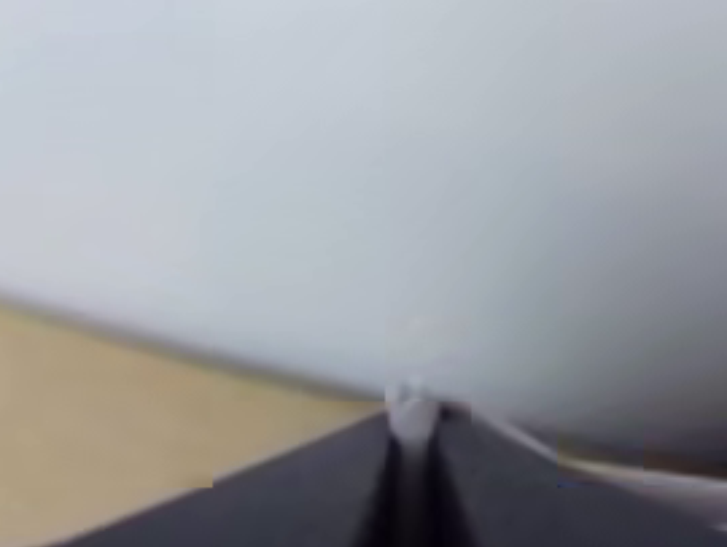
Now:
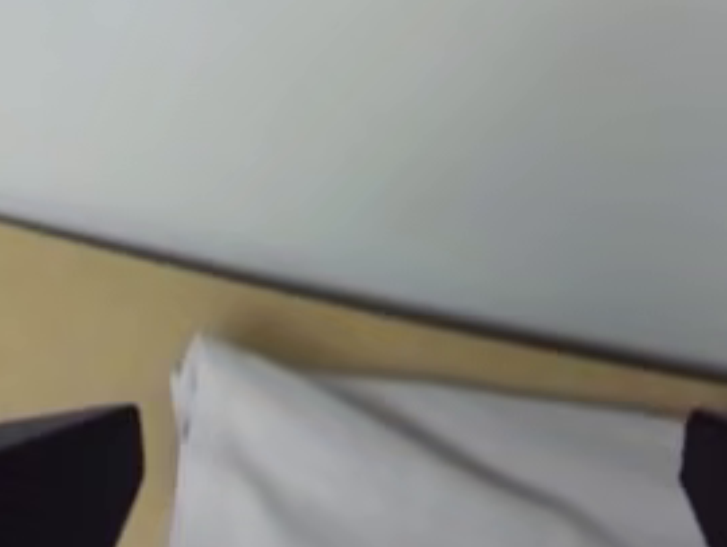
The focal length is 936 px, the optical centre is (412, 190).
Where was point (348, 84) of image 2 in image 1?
[380, 225]
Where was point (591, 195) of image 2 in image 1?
[596, 326]
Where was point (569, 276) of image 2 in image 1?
[579, 399]
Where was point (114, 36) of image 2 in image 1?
[177, 175]
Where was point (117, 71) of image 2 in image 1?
[179, 205]
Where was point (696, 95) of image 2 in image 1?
[687, 236]
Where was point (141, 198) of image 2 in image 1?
[196, 317]
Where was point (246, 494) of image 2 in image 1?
out of view
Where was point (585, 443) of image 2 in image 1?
out of view
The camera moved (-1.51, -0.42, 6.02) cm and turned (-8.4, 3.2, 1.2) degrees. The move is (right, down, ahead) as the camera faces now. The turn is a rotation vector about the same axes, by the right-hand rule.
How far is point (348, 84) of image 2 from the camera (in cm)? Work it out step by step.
In image 1: (380, 225)
Lens distortion: small
Without the rotation = (380, 225) rotated by (8.4, -3.2, -1.2) degrees = (326, 88)
Disparity in x = 326 - 348 = -22 px
Pixels from centre = 326 - 412 = -86 px
Depth = (focal length * move right - pixels from centre * move ahead) / disparity = (936 * (-1.51) - (-86) * 6.02) / (-22) = (-1413.36 - (-517.72)) / (-22) = -895.64 / (-22) = 40.7 cm
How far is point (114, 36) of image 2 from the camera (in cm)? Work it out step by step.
In image 1: (177, 175)
Lens distortion: too large to triangulate
Depth by eye: about 38.6 cm
